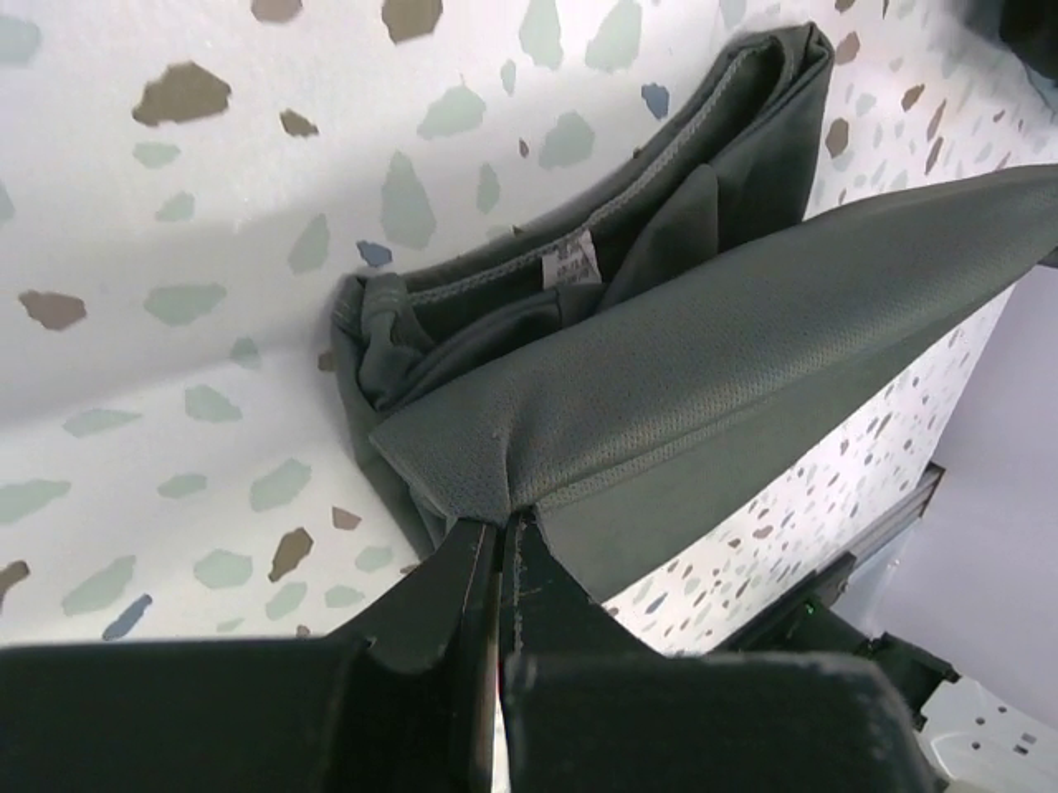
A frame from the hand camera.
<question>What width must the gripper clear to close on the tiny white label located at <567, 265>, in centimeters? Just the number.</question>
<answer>1.4</answer>
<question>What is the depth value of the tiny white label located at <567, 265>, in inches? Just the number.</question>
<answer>8.4</answer>
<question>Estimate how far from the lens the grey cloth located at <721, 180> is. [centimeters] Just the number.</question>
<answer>22.7</answer>
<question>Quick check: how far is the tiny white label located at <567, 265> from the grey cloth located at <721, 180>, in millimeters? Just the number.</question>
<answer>65</answer>
